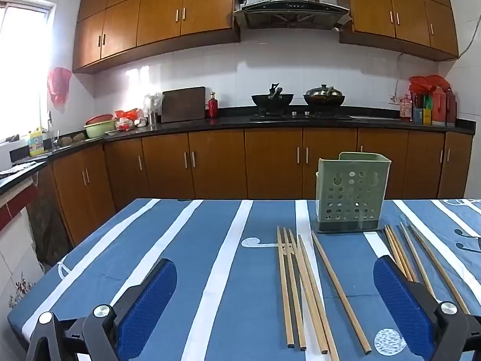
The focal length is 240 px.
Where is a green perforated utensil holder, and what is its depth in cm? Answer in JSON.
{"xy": [352, 183], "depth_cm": 40.2}
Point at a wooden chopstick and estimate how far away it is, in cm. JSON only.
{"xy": [322, 253], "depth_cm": 37.1}
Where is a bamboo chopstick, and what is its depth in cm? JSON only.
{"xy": [281, 247], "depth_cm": 39.3}
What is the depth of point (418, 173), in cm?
159.3
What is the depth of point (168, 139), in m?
1.47
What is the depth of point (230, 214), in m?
0.52
